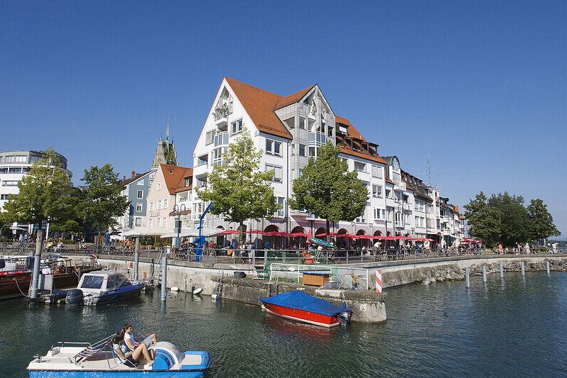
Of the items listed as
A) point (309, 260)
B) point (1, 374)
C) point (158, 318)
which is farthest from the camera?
point (309, 260)

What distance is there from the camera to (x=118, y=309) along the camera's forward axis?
27.4 meters

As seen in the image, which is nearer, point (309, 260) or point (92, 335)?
point (92, 335)

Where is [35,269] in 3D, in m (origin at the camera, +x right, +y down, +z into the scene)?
(-17.59, 5.70, 28.78)

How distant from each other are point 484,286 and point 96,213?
47348 millimetres

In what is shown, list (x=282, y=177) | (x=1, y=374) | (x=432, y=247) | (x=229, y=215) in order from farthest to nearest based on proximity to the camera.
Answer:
(x=432, y=247)
(x=282, y=177)
(x=229, y=215)
(x=1, y=374)

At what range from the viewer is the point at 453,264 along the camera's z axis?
5467 centimetres

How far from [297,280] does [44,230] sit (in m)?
45.8

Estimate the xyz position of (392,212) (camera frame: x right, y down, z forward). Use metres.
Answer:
(16.38, 3.48, 62.59)

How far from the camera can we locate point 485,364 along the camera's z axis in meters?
17.1

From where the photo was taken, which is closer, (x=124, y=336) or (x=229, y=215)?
(x=124, y=336)

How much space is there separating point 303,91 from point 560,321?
112 feet

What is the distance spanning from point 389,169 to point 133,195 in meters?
43.7

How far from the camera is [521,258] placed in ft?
251

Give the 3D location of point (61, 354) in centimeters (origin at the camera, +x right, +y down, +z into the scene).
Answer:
(-801, 594, 1477)

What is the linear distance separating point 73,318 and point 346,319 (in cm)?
1619

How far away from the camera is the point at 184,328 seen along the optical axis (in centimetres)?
2209

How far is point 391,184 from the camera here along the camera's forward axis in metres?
63.6

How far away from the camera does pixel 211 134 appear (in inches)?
2058

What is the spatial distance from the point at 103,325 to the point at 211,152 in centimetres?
3077

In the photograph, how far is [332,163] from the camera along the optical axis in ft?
134

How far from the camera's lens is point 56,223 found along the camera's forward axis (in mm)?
51776

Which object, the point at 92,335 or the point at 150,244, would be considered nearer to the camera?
the point at 92,335
